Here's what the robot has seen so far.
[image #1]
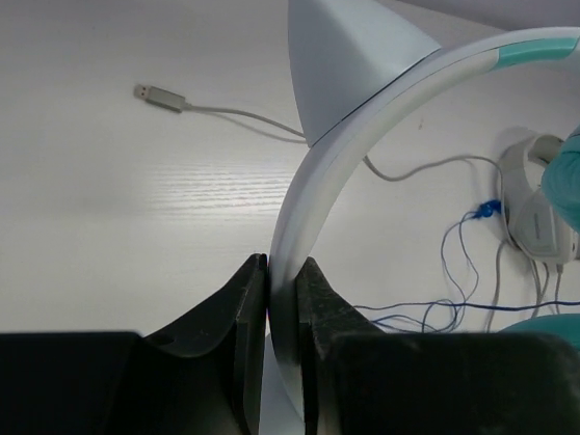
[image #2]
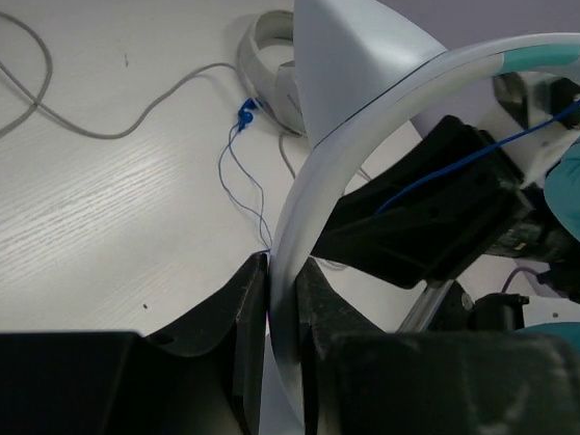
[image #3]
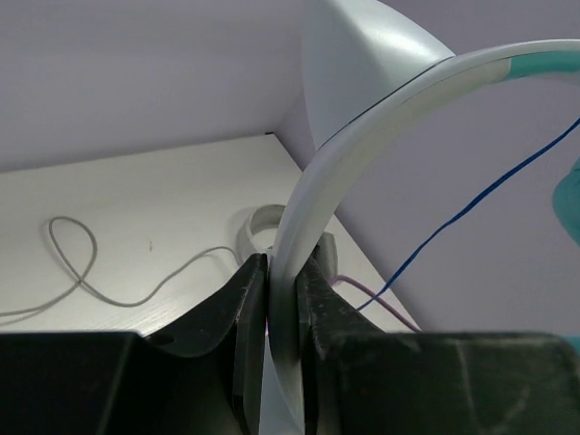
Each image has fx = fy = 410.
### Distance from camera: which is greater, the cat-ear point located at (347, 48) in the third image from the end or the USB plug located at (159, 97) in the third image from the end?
the USB plug

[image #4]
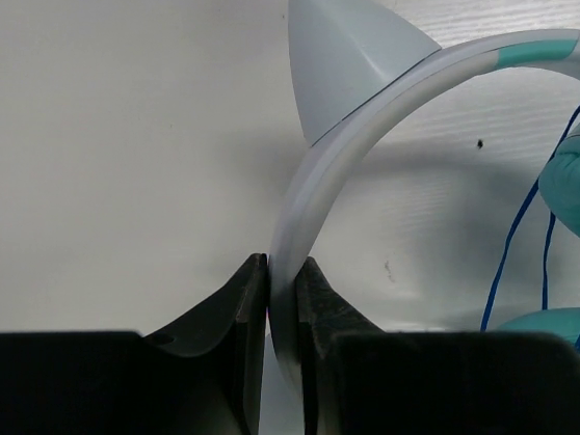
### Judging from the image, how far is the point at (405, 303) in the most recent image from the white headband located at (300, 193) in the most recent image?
about 15.9 centimetres

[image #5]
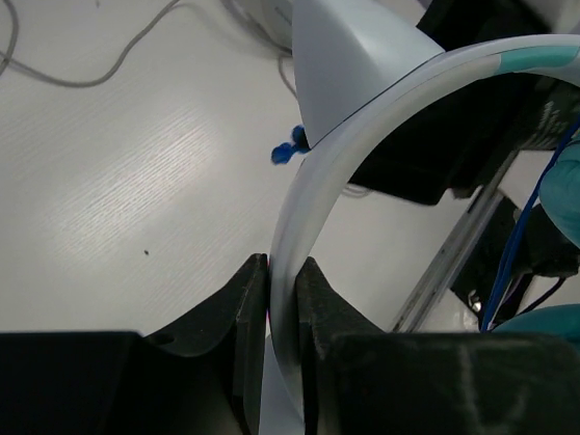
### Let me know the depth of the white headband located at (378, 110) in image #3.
about 10.8 centimetres

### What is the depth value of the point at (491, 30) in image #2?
about 64.6 centimetres

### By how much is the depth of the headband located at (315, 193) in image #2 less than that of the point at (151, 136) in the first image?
29.4 centimetres

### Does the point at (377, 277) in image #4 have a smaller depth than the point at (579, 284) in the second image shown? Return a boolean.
true

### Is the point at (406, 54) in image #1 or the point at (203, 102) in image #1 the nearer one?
the point at (406, 54) in image #1

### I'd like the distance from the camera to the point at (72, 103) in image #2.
about 44.1 centimetres

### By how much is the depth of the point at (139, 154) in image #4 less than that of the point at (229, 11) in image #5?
26.8 centimetres

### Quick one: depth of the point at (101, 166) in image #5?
about 41.3 centimetres

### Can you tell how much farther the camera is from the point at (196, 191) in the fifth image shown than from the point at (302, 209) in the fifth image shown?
about 32.7 centimetres

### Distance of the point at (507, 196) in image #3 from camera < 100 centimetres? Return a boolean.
true

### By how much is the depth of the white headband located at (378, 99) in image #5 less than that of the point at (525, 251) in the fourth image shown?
12.3 centimetres

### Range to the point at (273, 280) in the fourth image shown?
about 12.3 centimetres

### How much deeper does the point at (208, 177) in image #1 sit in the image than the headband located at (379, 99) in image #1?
about 31.9 centimetres

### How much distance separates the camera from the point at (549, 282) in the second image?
about 31.5 centimetres

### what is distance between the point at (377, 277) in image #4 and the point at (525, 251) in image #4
about 8.7 centimetres

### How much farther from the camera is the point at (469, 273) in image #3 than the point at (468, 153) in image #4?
58.0 centimetres

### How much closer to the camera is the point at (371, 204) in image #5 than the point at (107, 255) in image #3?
8.8 centimetres

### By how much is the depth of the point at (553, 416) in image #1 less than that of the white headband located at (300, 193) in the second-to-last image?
8.8 centimetres

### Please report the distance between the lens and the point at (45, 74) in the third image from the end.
about 52.2 centimetres

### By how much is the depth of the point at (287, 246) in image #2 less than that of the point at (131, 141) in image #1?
28.1 centimetres

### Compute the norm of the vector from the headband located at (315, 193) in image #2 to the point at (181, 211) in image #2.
about 38.1 centimetres

